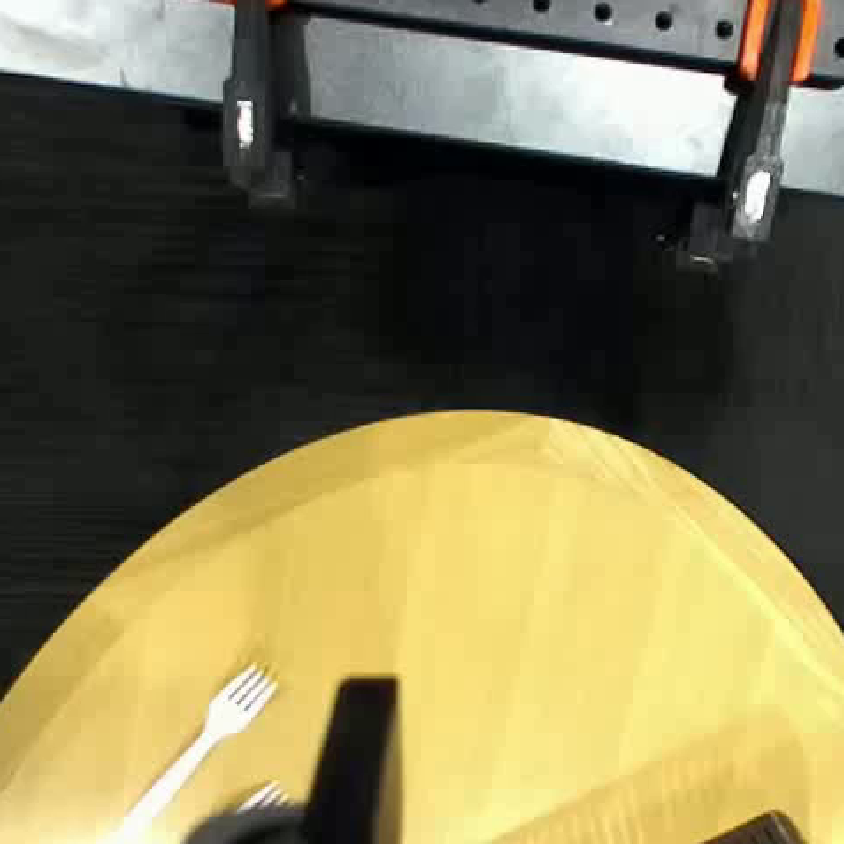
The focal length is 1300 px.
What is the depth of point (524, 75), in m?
0.561
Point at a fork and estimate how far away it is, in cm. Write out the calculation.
Pixel: (236, 703)
Edges: (121, 821), (267, 674)
Span in pixels = sqrt((267 - 121)^2 + (821 - 674)^2) = 207 px
Physical span: about 13.3 cm
Depth = focal length * physical span / span in pixels = 1300 * 13.3 / 207 = 83.5 cm
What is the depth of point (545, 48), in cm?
56.1
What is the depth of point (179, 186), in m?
1.264
